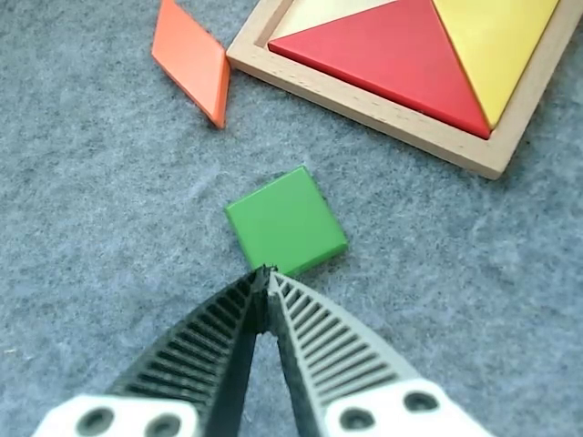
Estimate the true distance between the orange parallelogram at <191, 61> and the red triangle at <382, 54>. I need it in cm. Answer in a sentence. The vector from the orange parallelogram at <191, 61> to the red triangle at <382, 54> has a length of 8.0cm.
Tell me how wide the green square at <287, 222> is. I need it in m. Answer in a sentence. The width of the green square at <287, 222> is 0.035m.
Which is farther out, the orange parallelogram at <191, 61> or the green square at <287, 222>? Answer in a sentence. Of the orange parallelogram at <191, 61> and the green square at <287, 222>, the camera is farther from the orange parallelogram.
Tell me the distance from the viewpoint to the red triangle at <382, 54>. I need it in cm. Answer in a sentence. The red triangle at <382, 54> has a depth from the camera of 16.3cm.
